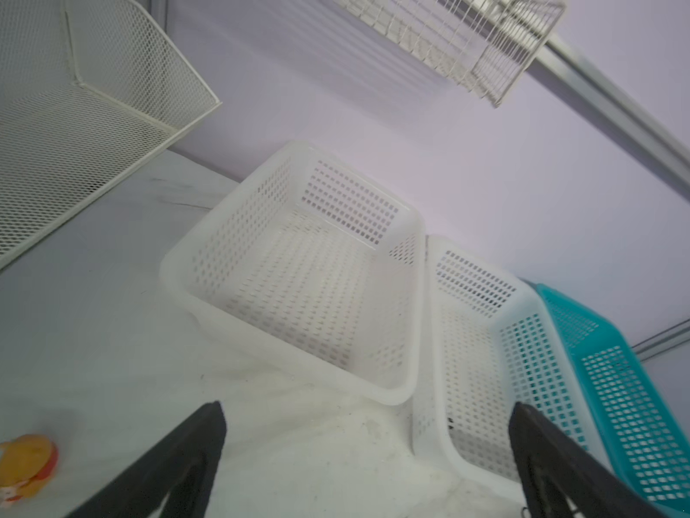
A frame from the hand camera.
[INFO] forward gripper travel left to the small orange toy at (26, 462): 57 millimeters
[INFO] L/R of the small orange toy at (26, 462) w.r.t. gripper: Left
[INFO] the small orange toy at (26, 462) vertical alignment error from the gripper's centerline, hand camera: Down 114 millimeters
